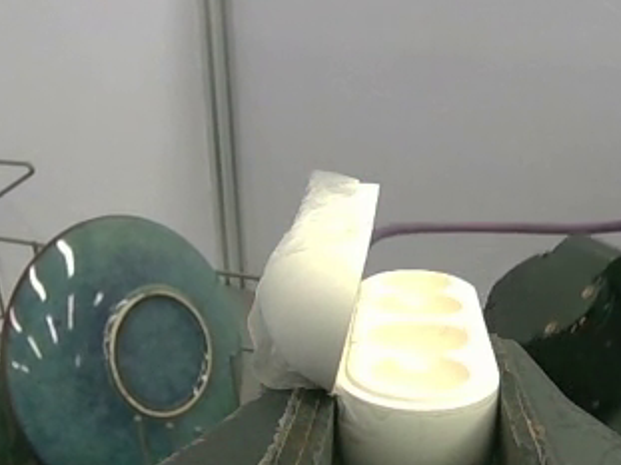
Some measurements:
Q: Find the distance between the spot at pixel (180, 102) and the camera. [mm] Format: JSON
A: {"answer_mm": 1008}
Q: whats closer to the camera the spot at pixel (584, 220) or the spot at pixel (414, 454)
Format: JSON
A: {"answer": "spot at pixel (414, 454)"}
Q: Please give distance of the spot at pixel (538, 136) from the spot at pixel (136, 74). [mm] Format: JSON
A: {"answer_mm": 463}
Q: Which object lies further away from the lens, the spot at pixel (136, 74) or the spot at pixel (538, 136)? Format: JSON
A: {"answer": "spot at pixel (136, 74)"}
Q: Estimate the distance that separates the spot at pixel (414, 454) and the spot at pixel (180, 102). [mm] Format: JSON
A: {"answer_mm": 938}
Q: If I'm looking through this camera, how far away is the spot at pixel (328, 224)? [mm] Format: JSON
A: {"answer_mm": 121}
